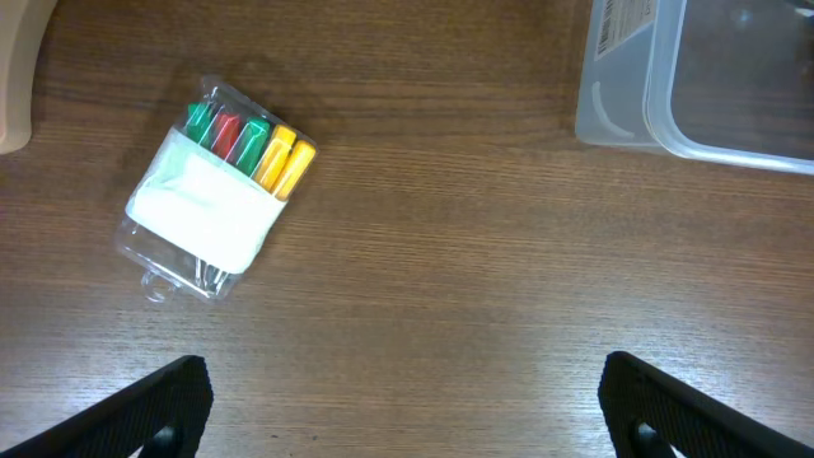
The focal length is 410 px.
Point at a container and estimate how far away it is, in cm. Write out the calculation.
Pixel: (233, 159)
Edges: (149, 168), (265, 237)
Size in the image = √((265 − 149)² + (237 − 168)²) = 135 px
Physical size ≈ 6.9 cm
Depth = focal length × physical size / size in the image = 410 × 6.9 / 135 = 21.0 cm
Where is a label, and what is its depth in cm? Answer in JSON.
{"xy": [620, 19], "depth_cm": 20.1}
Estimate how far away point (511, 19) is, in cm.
23.5
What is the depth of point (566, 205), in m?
0.249
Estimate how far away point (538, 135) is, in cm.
24.4
